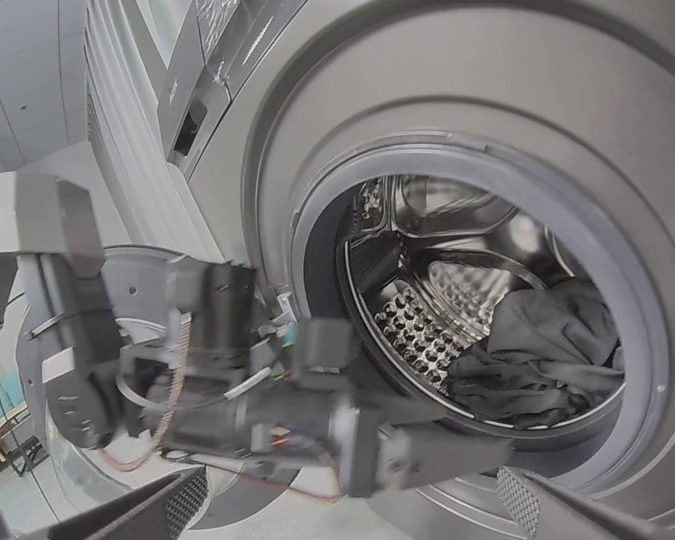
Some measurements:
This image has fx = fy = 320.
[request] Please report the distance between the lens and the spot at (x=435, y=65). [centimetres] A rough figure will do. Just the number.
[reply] 14
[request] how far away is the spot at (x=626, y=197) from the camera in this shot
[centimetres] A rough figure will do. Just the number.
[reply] 10
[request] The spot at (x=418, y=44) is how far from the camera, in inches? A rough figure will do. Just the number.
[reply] 5
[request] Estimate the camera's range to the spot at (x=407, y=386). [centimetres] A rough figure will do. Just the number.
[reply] 37
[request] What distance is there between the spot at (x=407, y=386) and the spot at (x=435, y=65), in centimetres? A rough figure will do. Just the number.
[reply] 34
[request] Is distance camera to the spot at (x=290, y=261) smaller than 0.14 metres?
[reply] No
